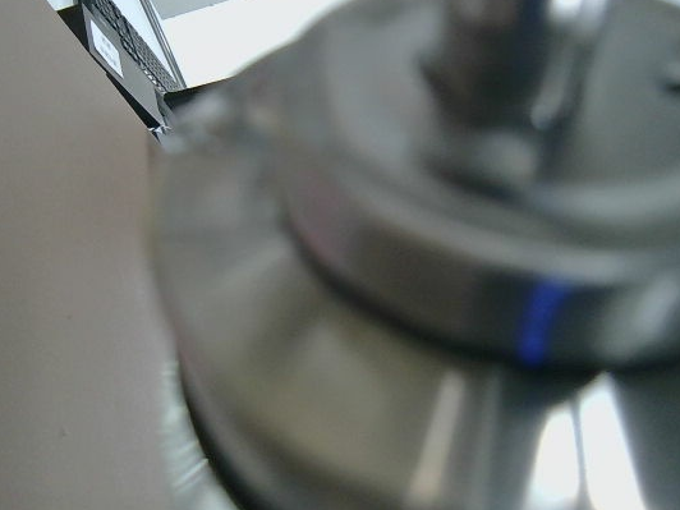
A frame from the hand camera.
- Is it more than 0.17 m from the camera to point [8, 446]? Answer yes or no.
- Yes.
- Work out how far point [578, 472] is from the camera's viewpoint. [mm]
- 147 mm.
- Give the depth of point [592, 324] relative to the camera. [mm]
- 187 mm.
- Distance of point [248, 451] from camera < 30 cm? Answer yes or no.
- Yes.
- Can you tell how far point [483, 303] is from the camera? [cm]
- 18.2 cm.
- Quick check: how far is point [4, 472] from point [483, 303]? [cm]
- 32.3 cm.
